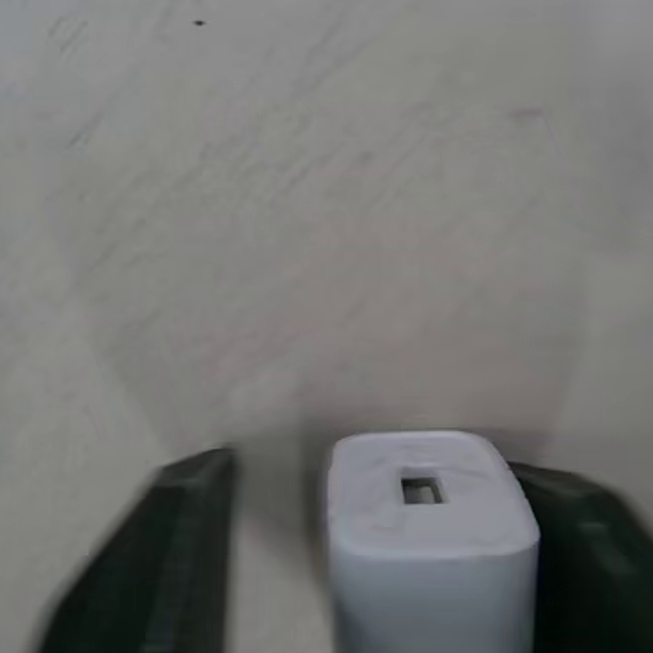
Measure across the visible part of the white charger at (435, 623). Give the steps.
Real span ~ 2.3 cm
Opposite edges: (332, 623), (533, 623)
Span in the image = 533 - 332 = 201 px
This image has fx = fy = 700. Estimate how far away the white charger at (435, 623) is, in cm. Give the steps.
Depth = focal length * real span / span in the image = 700 * 2.3 / 201 = 8.0 cm
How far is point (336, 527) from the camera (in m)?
0.08
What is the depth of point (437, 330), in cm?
10.1
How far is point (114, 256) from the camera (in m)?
0.10
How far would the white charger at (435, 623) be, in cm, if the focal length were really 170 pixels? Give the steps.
Depth = focal length * real span / span in the image = 170 * 2.3 / 201 = 1.9 cm
